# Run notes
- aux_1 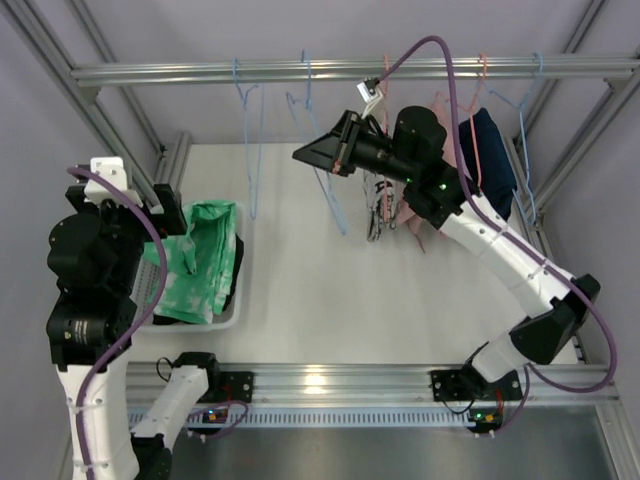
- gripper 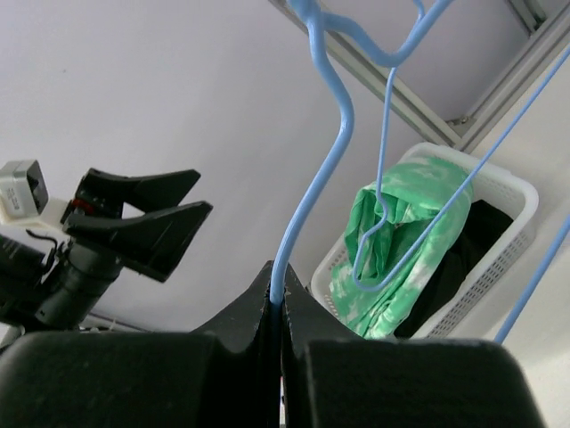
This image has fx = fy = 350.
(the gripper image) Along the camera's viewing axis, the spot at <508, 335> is 47.0 cm out.
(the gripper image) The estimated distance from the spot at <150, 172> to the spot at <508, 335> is 62.8 cm.
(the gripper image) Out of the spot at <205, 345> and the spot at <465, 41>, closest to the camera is the spot at <205, 345>.
